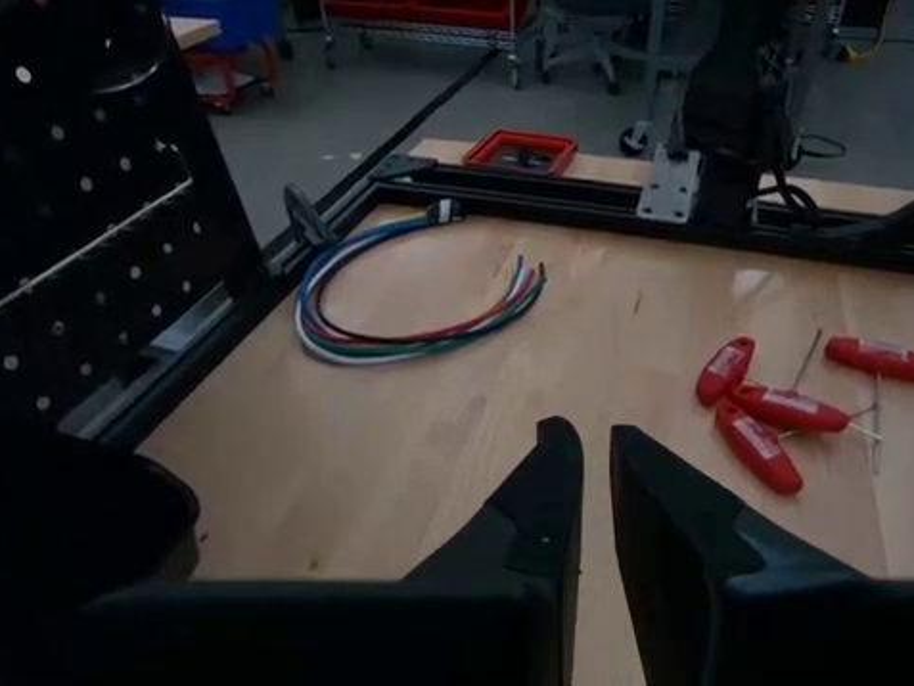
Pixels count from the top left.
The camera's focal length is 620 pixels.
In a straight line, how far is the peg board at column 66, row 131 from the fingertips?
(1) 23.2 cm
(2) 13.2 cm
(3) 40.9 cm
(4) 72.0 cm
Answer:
3
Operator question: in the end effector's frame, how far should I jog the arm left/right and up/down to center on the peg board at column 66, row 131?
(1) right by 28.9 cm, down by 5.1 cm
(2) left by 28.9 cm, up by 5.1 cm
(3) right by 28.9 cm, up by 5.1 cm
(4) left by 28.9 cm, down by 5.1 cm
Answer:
2
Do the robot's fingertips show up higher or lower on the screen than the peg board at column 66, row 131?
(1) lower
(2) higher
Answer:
1
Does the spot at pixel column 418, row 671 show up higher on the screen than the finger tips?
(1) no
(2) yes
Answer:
1
